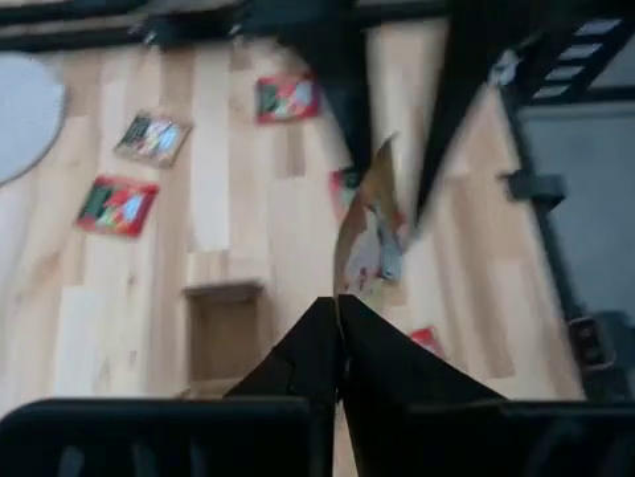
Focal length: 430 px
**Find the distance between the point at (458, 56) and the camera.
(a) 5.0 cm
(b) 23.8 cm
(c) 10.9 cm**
c

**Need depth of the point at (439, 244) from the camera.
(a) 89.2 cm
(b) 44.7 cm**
b

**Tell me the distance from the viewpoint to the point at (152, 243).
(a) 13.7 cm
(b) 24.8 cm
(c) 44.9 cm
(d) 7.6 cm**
c

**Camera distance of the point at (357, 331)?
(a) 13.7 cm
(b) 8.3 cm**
b

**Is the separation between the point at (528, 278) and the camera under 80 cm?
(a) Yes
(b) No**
a

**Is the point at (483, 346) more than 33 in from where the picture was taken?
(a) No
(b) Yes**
a

